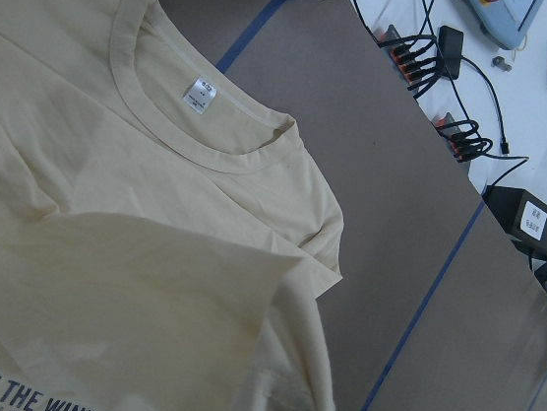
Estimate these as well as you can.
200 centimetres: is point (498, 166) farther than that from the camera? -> no
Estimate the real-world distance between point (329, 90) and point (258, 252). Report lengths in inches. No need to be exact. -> 12 inches
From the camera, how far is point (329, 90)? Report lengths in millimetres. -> 465 millimetres
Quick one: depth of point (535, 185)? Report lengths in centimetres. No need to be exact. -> 89 centimetres
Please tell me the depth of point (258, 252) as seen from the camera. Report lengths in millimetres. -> 197 millimetres
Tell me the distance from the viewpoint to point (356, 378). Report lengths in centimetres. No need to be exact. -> 54 centimetres
